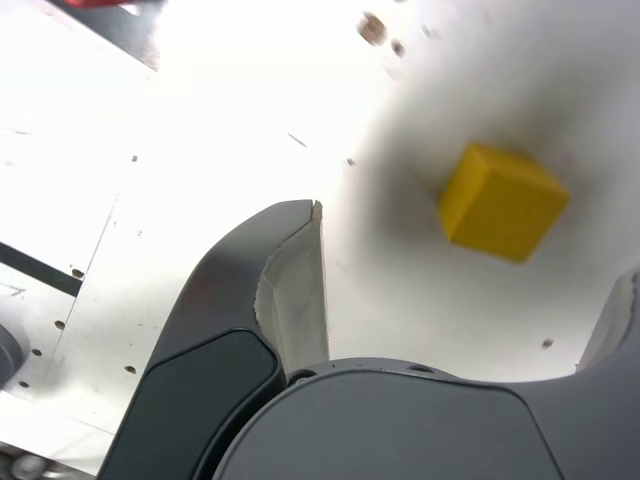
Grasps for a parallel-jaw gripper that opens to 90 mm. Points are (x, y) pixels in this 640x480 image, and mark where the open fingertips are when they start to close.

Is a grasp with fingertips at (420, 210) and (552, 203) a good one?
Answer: Yes

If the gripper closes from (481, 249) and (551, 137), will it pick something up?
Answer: Yes

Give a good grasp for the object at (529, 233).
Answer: [[480, 257], [552, 123]]

